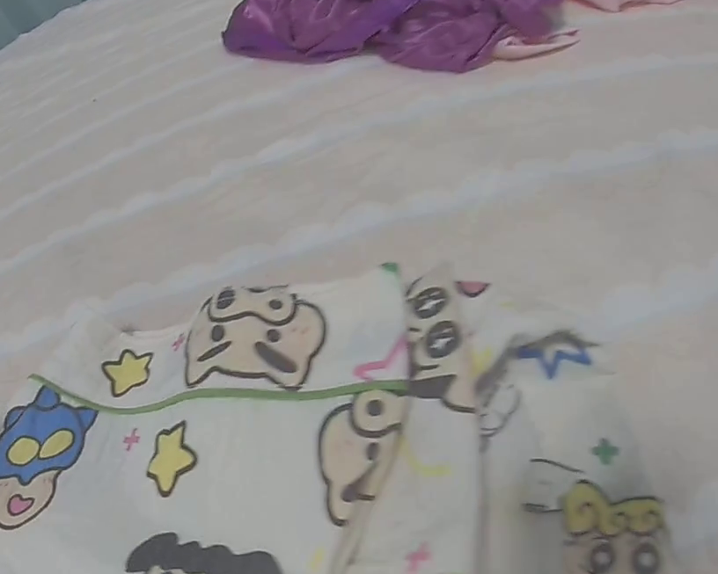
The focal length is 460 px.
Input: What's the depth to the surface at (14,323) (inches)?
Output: 8.0 inches from the camera.
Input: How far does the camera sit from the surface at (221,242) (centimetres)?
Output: Roughly 21.8 centimetres.
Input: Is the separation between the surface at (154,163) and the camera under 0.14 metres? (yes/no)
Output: No.
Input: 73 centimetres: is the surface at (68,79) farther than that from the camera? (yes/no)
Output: No.
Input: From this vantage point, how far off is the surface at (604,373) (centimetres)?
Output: It's 15.6 centimetres away.
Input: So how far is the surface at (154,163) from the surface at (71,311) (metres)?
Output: Around 0.123 metres, point to point.
